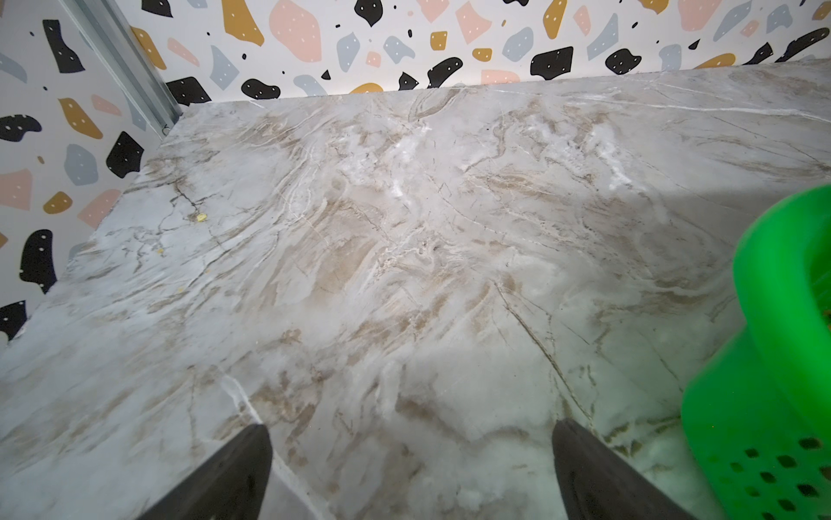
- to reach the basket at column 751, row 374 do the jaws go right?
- Yep
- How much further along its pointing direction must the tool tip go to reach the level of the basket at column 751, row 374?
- About 12 mm
